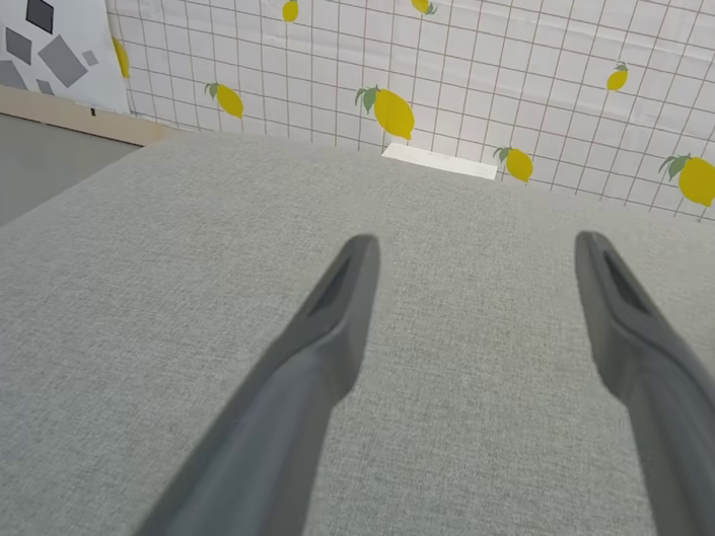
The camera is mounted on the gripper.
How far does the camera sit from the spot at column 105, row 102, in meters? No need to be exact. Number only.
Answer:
1.17
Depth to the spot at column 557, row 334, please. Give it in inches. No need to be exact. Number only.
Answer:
11
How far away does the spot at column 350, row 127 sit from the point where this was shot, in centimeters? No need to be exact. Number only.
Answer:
100
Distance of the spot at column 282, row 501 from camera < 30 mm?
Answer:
nope
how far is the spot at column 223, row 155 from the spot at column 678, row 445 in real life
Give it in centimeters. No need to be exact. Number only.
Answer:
44
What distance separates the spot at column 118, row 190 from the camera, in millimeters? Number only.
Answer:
404
